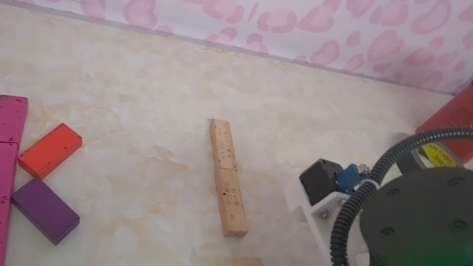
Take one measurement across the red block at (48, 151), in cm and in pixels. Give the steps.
True size: about 6.1 cm
Opposite edges: (26, 171), (73, 131)
Size in the image = sqrt((73 - 26)^2 + (171 - 131)^2) = 62 px
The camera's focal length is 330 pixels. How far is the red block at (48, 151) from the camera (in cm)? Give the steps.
Distance = focal length * true size / size in the image = 330 * 6.1 / 62 = 32.5 cm
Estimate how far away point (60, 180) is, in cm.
34.0
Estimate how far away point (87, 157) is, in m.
0.366
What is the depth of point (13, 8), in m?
0.478
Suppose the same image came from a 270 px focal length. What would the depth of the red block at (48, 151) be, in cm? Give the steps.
Distance = focal length * true size / size in the image = 270 * 6.1 / 62 = 26.6 cm
